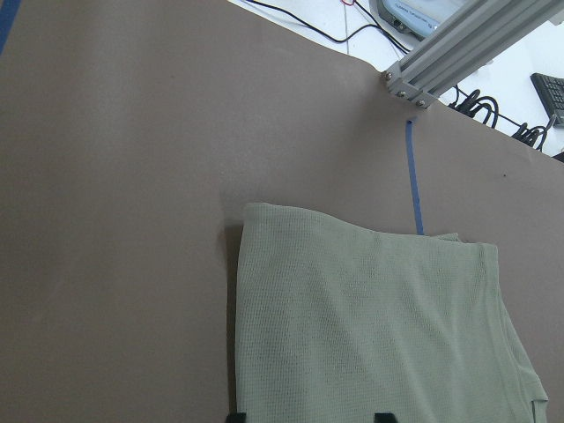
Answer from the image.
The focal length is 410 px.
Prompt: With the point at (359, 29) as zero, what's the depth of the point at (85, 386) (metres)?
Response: approximately -0.464m

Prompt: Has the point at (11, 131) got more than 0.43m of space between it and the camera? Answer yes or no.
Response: no

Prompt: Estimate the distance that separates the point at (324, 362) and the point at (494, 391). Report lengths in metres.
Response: approximately 0.204m

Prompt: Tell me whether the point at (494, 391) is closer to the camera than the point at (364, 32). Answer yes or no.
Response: yes

